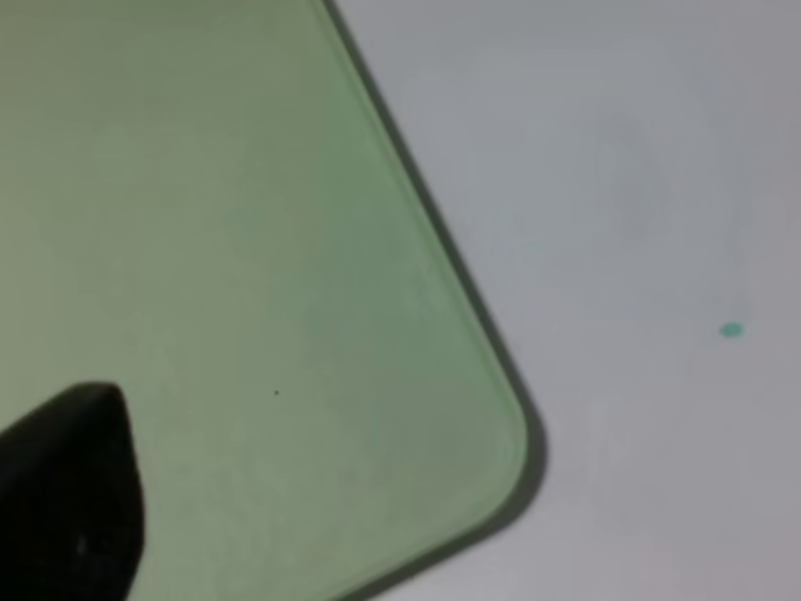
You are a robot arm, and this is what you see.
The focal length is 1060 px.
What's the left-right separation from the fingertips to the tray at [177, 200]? 161 mm left
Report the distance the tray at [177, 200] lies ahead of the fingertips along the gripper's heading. 338 mm
